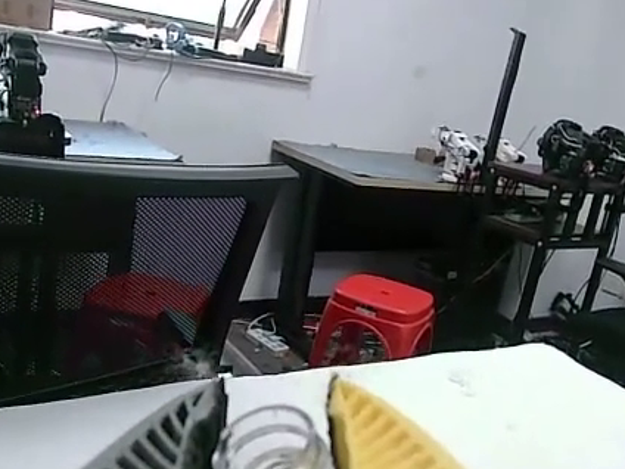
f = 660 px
Measure point <245, 210> to point <528, 24>, straight line. (Unit: m)

2.801

Does the camera see point <62, 86> from a shorter distance than point <5, 434>? Yes or no?

no

Determine whether point <213, 395> is positioned at a distance of less than 0.2 m from the camera. Yes or no?

yes

Quick one: point <333, 3> nearer the lens than point <245, 210>? Yes or no?

no

How far is point <528, 24> from where the picture was taken? (Unit: m)

3.113

What's the distance to point <72, 220> from the camera position? (Unit: m)

0.602

